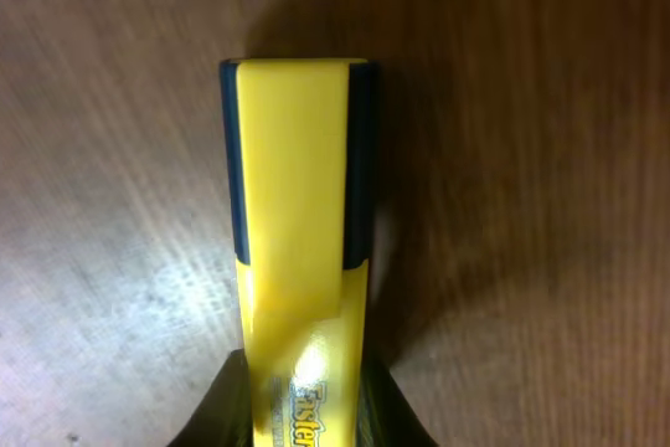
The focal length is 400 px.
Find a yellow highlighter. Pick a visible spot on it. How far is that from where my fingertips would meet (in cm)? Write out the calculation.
Where the fingertips would meet: at (305, 370), depth ≈ 9.5 cm
Yellow highlighter: at (294, 212), depth ≈ 6.3 cm
Ahead = object depth − fingertip depth = 6.3 − 9.5 = -3.2 cm
Right of the fingertips ≈ -0.2 cm
Down from the fingertips ≈ -3.6 cm
Distance = √(ahead² + right² + down²) = √((-3.2)² + (-0.2)² + (-3.6)²) = 4.8 cm
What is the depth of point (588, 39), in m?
0.063
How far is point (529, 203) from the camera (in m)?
0.075
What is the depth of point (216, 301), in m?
0.093
